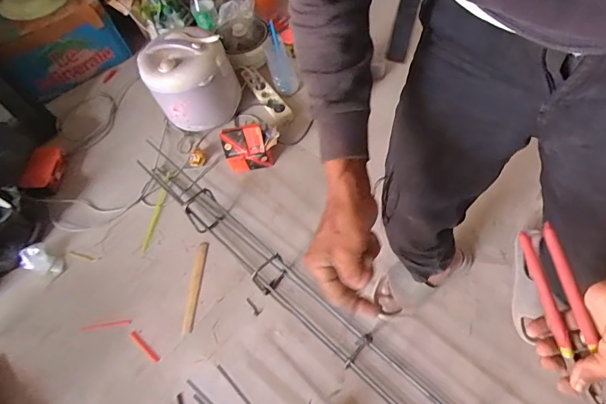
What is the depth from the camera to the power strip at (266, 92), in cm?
143.4
